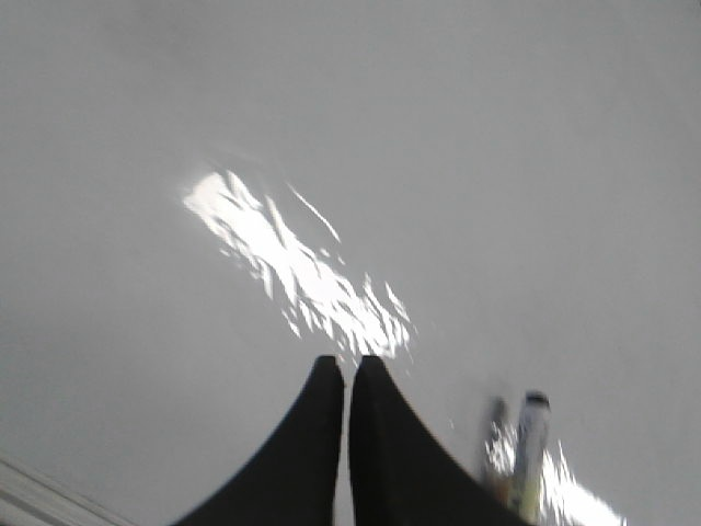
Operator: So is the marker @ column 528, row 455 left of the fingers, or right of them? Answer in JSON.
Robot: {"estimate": "right"}
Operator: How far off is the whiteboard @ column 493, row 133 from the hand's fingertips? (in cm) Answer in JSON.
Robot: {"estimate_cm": 25.6}
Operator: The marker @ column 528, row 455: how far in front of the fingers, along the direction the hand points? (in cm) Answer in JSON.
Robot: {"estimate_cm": 16.4}
